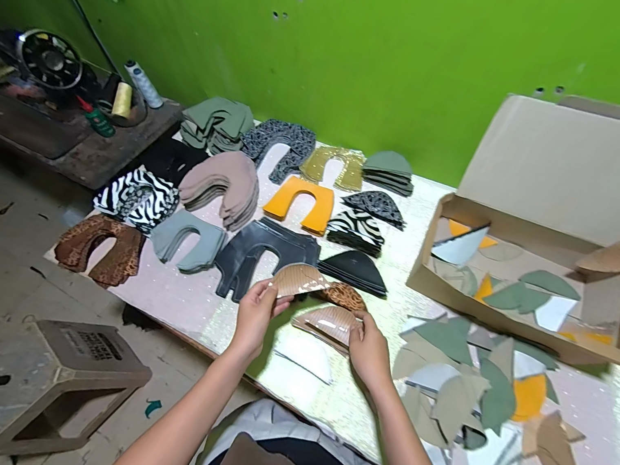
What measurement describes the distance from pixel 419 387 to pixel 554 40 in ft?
1.913

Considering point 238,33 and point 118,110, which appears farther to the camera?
point 118,110

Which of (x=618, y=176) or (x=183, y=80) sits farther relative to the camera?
(x=183, y=80)

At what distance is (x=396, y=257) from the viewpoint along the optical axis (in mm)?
588

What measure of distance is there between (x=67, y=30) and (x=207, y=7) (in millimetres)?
632

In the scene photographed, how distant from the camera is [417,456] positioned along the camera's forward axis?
308mm

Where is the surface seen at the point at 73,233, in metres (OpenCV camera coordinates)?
(-0.536, 0.002, 0.593)

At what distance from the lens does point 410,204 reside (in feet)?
2.126

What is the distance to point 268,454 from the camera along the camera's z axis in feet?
0.998

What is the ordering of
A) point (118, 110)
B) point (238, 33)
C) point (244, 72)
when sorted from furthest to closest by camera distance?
point (118, 110)
point (244, 72)
point (238, 33)

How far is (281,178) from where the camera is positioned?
0.697 metres

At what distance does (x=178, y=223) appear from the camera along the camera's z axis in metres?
0.599

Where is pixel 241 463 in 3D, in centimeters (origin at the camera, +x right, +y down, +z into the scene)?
(-7.1, 23.7, 26.8)

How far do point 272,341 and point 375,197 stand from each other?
401 millimetres

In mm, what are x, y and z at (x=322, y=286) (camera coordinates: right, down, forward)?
(23, 95, 460)

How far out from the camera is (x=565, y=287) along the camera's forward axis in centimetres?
52.2

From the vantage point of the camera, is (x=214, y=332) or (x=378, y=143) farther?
(x=378, y=143)

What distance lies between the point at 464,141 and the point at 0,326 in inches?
79.08

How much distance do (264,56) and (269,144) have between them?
0.681 ft

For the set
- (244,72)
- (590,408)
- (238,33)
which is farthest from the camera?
(244,72)

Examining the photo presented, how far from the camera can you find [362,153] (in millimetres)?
709

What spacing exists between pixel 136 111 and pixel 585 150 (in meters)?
1.100

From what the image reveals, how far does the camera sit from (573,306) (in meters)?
0.504
